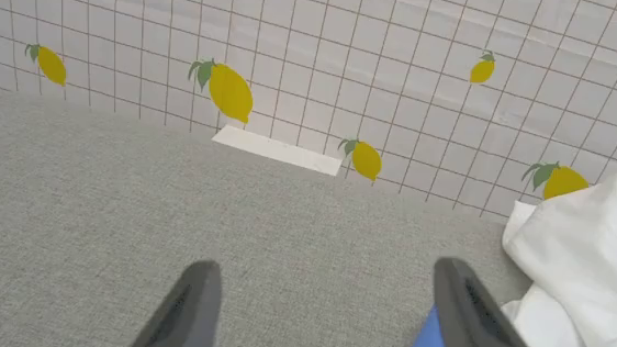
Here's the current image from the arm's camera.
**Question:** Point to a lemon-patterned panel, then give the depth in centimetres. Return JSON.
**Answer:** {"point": [318, 7], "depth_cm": 86}

